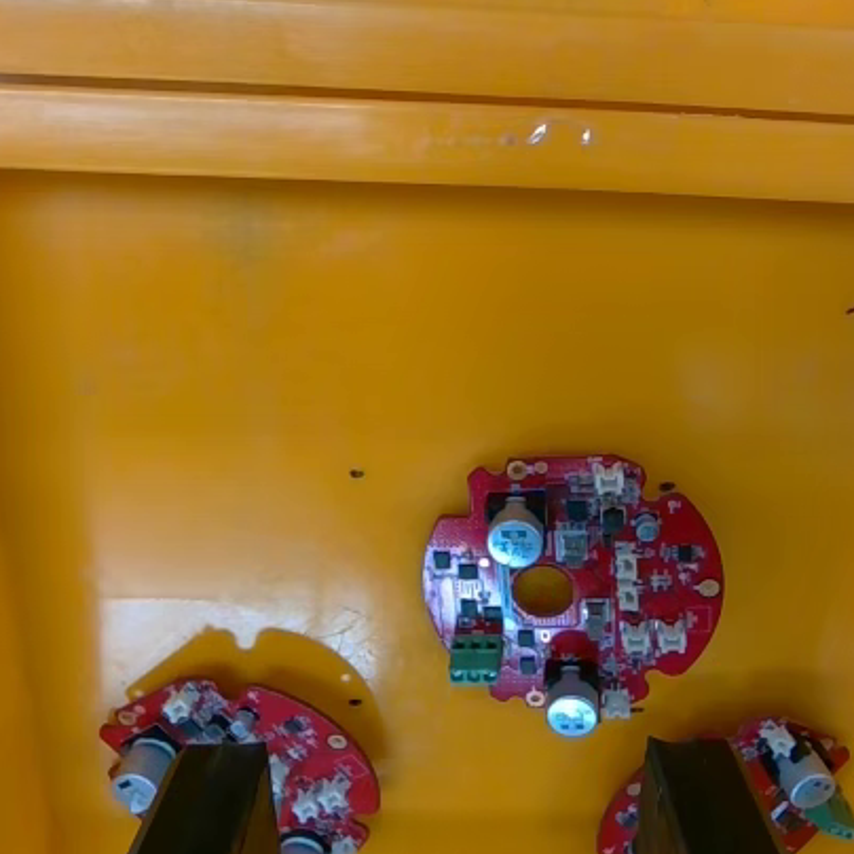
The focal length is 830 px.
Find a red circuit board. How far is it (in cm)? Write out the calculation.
Position in the image: (662, 590)
Edge pixels: (423, 584), (721, 584)
Size in pixels = 721 - 423 = 298 px
True size: about 9.0 cm
Distance = focal length * true size / size in pixels = 830 * 9.0 / 298 = 25.1 cm
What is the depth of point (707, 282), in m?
0.233
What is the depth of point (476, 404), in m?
0.242
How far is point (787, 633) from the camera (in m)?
0.276
